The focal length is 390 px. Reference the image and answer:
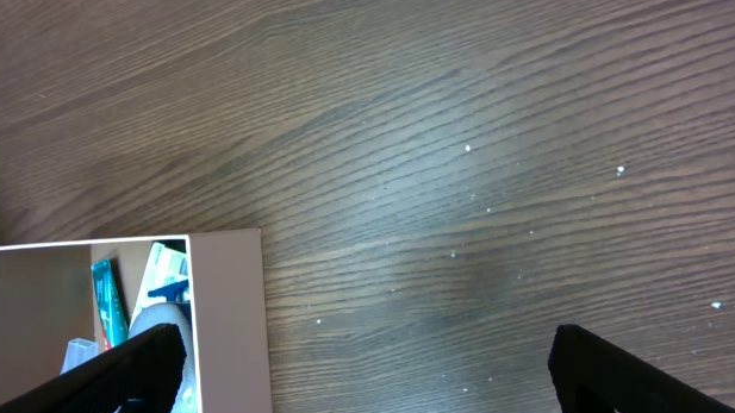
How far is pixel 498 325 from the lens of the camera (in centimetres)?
30.7

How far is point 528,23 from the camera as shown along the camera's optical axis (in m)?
0.307

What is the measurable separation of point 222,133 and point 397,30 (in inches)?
7.13

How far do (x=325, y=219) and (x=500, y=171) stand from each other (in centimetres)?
15.0

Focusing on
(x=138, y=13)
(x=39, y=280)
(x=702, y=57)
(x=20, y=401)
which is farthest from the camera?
(x=138, y=13)

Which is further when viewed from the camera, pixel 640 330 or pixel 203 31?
pixel 203 31

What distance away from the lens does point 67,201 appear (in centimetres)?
38.2

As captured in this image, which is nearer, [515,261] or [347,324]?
[515,261]

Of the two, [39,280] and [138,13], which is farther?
[138,13]

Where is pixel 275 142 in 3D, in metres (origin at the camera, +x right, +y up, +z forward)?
(-0.082, 0.057, 0.344)

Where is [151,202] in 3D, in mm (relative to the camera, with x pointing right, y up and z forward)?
(-207, 3, 365)

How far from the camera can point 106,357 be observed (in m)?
0.072

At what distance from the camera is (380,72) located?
328 millimetres

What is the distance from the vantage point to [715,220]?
0.282 m

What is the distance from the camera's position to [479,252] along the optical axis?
0.311 meters

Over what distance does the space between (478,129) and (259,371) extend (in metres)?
0.273

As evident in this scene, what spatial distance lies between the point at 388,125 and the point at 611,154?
173 mm

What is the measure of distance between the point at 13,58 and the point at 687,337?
66.7cm

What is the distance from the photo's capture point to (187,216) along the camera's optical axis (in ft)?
1.174

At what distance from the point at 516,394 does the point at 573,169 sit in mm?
182

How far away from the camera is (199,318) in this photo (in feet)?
0.821

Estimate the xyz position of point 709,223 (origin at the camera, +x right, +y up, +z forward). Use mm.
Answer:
(249, -12, 283)

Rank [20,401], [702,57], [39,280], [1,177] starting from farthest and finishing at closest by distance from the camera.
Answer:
[1,177], [39,280], [702,57], [20,401]
